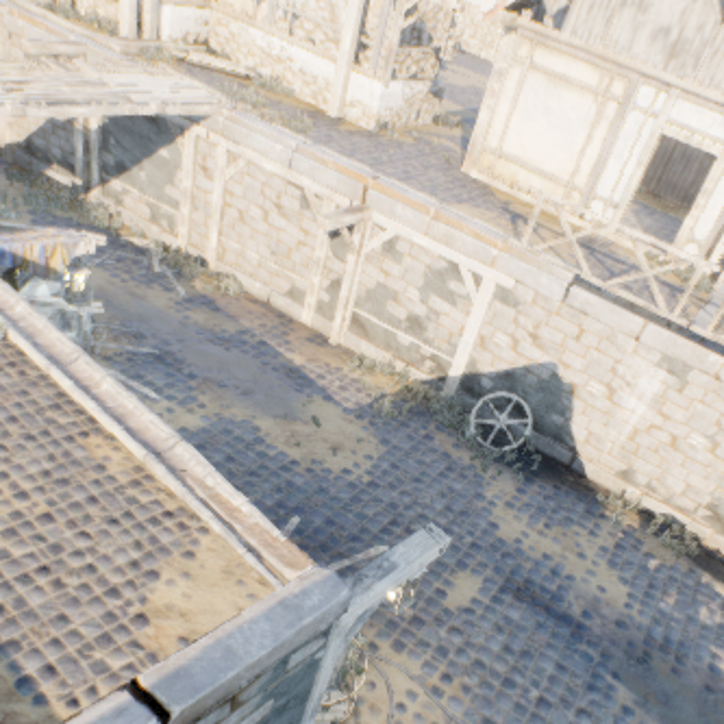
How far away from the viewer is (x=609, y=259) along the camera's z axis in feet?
45.9

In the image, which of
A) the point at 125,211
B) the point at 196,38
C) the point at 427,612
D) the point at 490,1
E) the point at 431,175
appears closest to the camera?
the point at 427,612

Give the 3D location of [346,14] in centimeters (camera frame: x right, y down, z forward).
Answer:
(-22, -737, 1667)

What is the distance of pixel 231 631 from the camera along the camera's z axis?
4674mm

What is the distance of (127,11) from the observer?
17.2 meters

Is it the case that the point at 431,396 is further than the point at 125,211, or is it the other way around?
the point at 125,211

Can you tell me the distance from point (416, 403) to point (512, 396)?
1918 millimetres

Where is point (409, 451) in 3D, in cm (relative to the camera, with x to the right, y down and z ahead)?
(91, 169, 1257)

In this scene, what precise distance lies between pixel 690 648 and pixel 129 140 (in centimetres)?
1540

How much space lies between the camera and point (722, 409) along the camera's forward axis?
11433mm

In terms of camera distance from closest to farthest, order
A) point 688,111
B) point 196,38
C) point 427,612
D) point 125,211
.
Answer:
1. point 427,612
2. point 688,111
3. point 125,211
4. point 196,38

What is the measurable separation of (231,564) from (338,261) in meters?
10.2

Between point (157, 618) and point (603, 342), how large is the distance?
31.9 ft

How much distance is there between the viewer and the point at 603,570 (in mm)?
10930

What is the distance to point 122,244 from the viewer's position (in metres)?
16.8

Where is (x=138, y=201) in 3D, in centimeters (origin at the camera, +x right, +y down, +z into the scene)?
(-509, -354, 1740)

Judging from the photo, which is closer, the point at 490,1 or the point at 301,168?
the point at 301,168

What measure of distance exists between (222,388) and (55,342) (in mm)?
5890

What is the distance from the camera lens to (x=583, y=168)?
1510cm

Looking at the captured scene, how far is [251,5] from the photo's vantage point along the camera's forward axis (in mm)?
18508

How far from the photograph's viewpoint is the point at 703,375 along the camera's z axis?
37.6ft

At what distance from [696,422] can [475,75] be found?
70.7 feet

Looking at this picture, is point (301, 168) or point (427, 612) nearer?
point (427, 612)
